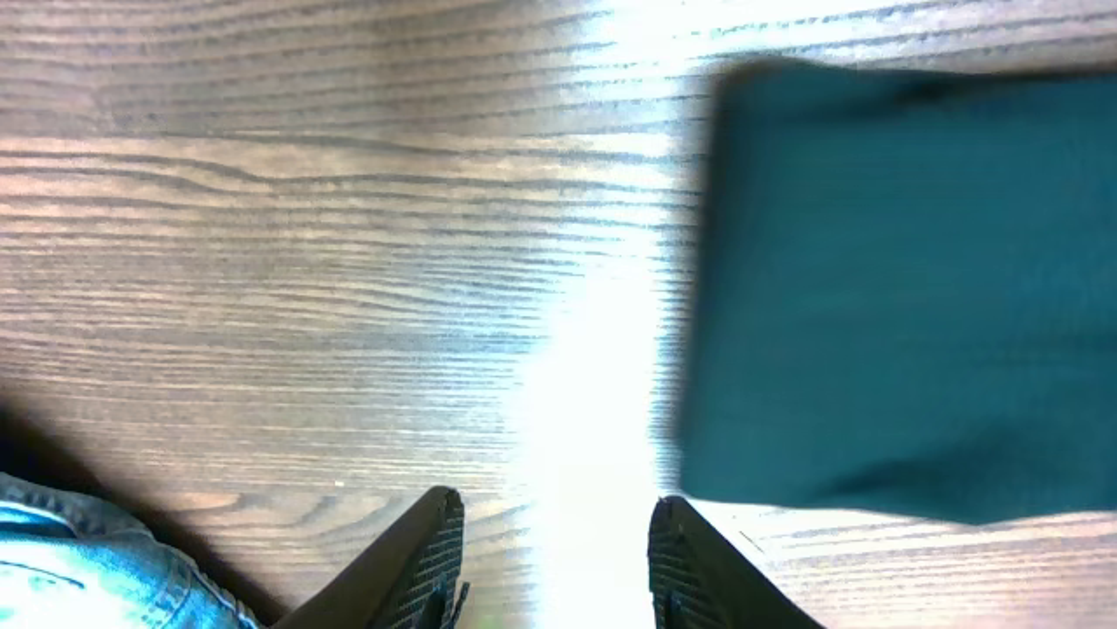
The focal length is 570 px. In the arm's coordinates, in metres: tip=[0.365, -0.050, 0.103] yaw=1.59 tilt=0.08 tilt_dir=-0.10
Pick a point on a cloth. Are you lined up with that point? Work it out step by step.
Cloth: at (901, 369)
Going straight down, the gripper lands at: (562, 245)
Gap right in the image ≈ 0.130 m
Gap up in the image ≈ -0.050 m
Image right, in the arm's axes = (cos(yaw), sin(yaw)) = (cos(1.59), sin(1.59)) = (-0.019, 1.000)
Image up, in the arm's axes = (-sin(yaw), cos(yaw)) = (-1.000, -0.019)
Move = gap right × image right + gap up × image up = 0.130 × (-0.019, 1.000) + (-0.050) × (-1.000, -0.019) = (0.048, 0.131) m
New position = tip + move = (0.365, -0.050) + (0.048, 0.131) = (0.413, 0.081) m
Length of the move = √(0.048² + 0.131²) = 0.140 m
Lined up (within 0.02 m)? 0.140 ≥ 0.02, so no
